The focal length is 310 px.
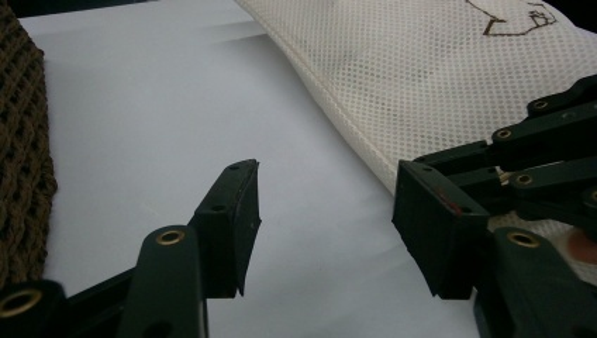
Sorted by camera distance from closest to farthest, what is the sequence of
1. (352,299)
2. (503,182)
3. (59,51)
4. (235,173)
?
(235,173), (503,182), (352,299), (59,51)

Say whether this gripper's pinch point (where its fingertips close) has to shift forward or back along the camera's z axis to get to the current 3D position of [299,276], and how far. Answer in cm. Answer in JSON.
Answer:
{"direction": "forward", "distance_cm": 4.3}

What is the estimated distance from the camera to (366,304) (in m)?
0.148

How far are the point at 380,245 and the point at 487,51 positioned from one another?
0.535 ft

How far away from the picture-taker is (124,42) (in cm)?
31.7

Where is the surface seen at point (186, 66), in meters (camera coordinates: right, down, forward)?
(-0.106, -0.097, 0.289)

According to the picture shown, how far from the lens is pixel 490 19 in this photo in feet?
0.743

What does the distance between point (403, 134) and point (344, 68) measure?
0.251 ft

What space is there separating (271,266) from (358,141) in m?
0.102

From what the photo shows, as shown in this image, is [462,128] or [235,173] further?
[462,128]

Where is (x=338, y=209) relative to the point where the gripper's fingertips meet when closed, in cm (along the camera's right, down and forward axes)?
(1.5, 1.7, 7.1)

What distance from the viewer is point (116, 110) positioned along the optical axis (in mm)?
241

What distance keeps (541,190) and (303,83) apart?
20.3cm

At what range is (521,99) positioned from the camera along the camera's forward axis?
0.195m

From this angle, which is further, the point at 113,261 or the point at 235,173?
the point at 113,261

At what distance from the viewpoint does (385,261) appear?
16.4 cm

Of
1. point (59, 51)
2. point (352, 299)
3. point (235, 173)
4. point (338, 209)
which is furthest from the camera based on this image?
point (59, 51)

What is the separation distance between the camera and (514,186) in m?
0.115

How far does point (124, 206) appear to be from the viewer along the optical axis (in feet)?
0.594

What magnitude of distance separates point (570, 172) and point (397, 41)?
0.581 ft

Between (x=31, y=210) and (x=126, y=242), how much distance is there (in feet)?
0.158

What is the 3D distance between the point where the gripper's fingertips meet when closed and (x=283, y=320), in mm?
71

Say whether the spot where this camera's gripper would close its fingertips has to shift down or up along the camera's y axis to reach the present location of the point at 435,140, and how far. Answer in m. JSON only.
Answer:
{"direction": "up", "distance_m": 0.028}

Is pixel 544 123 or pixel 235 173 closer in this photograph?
pixel 235 173

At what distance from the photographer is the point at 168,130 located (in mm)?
227

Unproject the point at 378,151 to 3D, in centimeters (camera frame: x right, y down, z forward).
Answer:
(5.3, -1.2, 20.6)

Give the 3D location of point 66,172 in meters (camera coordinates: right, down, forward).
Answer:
(-0.150, 0.002, 0.197)
